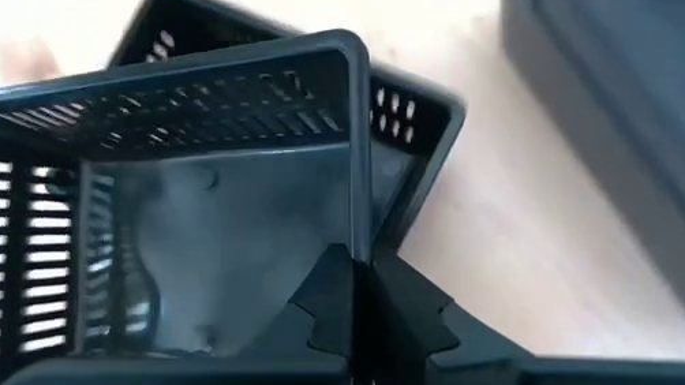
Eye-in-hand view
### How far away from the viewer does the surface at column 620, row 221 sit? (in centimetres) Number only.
19.5

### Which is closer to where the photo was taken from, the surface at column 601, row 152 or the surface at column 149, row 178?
surface at column 149, row 178

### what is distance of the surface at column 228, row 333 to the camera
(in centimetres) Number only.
15.7

